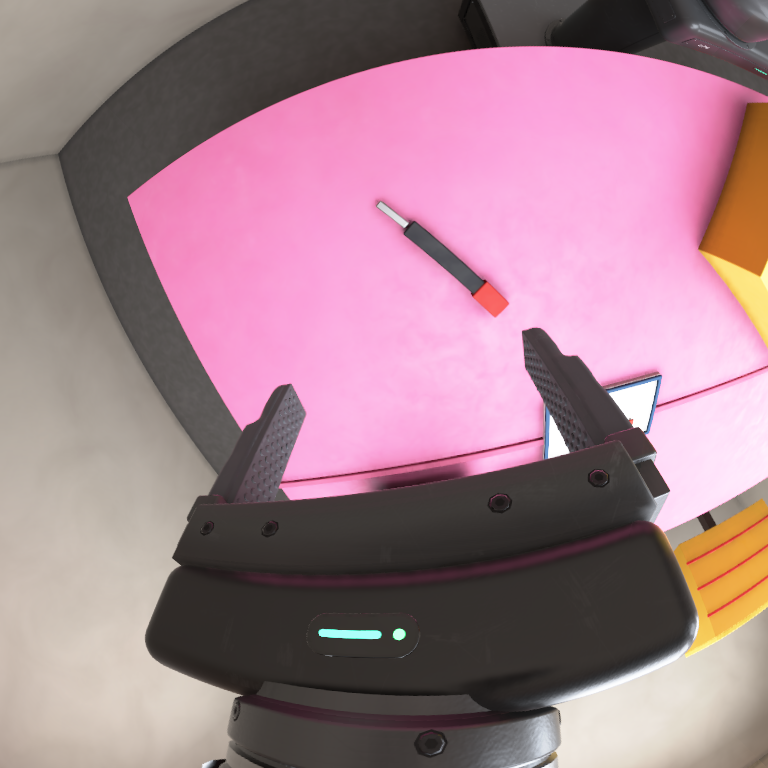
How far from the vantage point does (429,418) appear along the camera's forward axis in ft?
1.75

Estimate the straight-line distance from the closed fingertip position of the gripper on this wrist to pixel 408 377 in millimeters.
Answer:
340

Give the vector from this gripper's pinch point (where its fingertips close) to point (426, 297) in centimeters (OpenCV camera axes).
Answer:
(4.6, -10.9, 27.1)

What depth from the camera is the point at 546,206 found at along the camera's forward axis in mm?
344

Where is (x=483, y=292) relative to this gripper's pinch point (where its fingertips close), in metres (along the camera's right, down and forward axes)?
(0.116, -0.112, 0.245)

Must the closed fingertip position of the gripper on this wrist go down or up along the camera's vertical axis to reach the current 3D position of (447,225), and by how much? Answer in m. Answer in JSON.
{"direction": "up", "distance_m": 0.190}

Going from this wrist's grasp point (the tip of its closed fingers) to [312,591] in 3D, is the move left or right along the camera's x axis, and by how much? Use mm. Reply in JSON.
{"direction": "left", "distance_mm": 23}

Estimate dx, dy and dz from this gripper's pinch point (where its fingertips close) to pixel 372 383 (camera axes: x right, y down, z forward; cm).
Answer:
(-2.8, 0.4, 34.9)

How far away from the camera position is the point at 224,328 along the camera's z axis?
465mm

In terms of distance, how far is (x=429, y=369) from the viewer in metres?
0.48

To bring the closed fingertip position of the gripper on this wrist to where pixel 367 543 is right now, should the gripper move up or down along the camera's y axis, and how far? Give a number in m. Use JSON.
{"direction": "down", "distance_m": 0.035}

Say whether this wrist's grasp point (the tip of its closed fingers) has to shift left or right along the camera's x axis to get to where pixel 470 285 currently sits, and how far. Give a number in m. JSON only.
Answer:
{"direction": "right", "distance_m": 0.099}

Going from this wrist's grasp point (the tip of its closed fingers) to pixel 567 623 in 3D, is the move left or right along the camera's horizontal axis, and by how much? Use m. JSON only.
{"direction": "right", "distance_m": 0.016}

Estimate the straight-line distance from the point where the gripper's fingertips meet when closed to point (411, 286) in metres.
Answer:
0.29

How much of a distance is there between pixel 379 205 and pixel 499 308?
200 millimetres

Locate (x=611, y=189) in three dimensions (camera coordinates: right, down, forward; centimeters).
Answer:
(30.1, -25.8, 31.5)

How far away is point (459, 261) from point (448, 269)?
1.7 cm

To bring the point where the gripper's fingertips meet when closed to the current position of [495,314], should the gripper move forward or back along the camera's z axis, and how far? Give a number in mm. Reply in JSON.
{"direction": "forward", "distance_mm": 260}

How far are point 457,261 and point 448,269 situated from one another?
1.5cm

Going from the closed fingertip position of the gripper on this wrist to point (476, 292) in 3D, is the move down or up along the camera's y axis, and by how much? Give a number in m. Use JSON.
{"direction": "up", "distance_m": 0.112}
